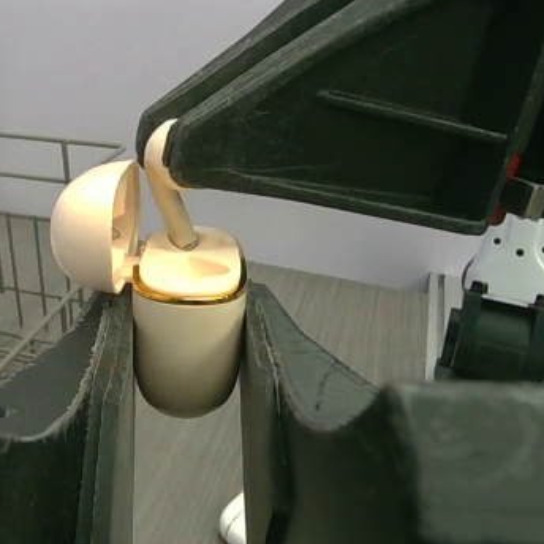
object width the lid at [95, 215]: 1.9 cm
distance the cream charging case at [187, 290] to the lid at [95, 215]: 2.3 cm
